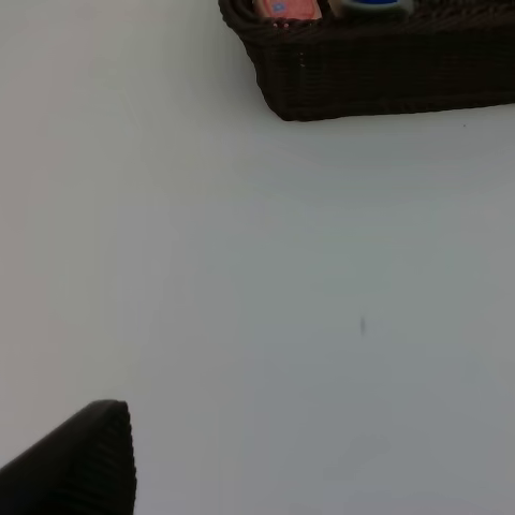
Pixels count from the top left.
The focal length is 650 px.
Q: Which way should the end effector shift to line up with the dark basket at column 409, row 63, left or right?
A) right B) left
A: A
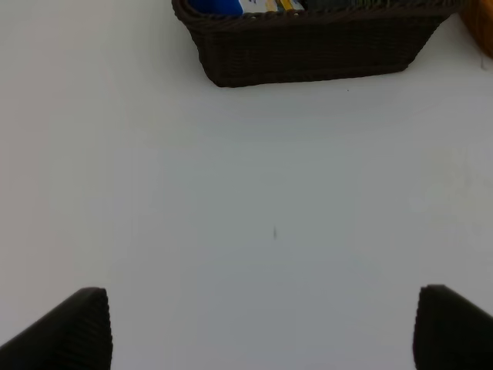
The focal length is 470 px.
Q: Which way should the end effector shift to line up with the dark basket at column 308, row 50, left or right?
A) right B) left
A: A
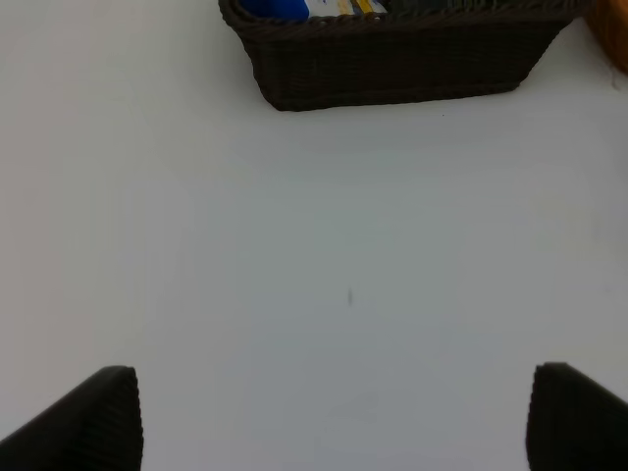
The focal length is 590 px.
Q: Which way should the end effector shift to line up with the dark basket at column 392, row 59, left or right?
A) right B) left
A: A
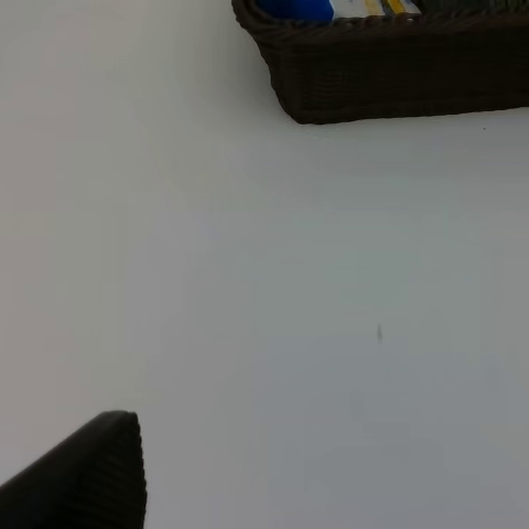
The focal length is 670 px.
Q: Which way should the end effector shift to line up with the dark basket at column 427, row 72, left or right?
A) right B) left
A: A
